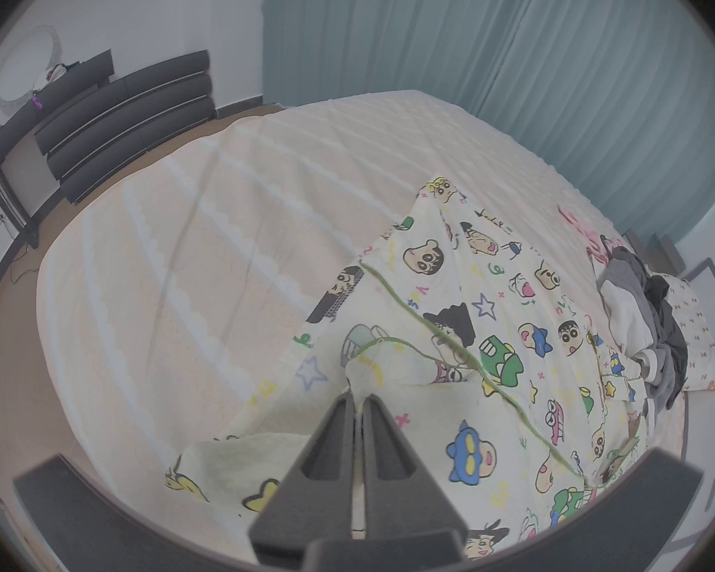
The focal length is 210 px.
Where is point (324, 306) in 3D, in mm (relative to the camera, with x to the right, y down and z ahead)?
(-26, 16, 169)

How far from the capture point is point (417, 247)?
22.2 centimetres

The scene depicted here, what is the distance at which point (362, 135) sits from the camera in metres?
0.365

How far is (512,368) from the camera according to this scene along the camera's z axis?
0.533 ft

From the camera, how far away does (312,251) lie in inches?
7.85

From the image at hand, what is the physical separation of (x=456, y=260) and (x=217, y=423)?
257 millimetres

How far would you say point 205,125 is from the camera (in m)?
1.170

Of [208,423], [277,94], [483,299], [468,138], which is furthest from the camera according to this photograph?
[277,94]

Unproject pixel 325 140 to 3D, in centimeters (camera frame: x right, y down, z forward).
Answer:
(-5.6, -25.5, 32.9)

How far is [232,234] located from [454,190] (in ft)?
0.989

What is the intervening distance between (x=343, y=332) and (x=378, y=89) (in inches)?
64.02

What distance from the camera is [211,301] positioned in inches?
6.09

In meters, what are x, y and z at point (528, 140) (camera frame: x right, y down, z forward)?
(0.953, -0.809, 0.844)

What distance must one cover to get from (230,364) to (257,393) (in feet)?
0.102

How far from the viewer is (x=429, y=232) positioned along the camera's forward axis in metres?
0.235

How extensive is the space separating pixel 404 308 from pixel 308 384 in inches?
3.89

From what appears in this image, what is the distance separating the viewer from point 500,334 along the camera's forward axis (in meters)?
0.183

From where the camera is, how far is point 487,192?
34.2 cm

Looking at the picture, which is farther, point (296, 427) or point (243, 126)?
point (243, 126)

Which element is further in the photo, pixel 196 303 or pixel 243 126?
pixel 243 126

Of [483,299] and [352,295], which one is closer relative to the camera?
[352,295]

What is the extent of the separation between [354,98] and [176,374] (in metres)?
0.770

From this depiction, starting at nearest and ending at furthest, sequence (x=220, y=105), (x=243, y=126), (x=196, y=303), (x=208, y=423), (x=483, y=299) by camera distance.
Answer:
(x=208, y=423), (x=196, y=303), (x=483, y=299), (x=243, y=126), (x=220, y=105)
